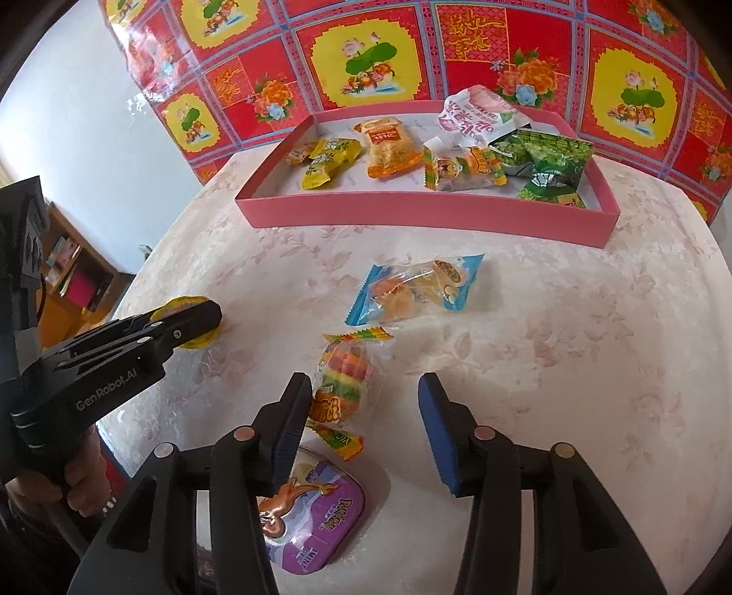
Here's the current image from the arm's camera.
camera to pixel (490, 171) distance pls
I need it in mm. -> 168 millimeters
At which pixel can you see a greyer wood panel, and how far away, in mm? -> Greyer wood panel not visible
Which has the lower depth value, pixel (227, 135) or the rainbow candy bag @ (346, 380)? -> The rainbow candy bag @ (346, 380)
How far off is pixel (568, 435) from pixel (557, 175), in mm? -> 149 millimeters
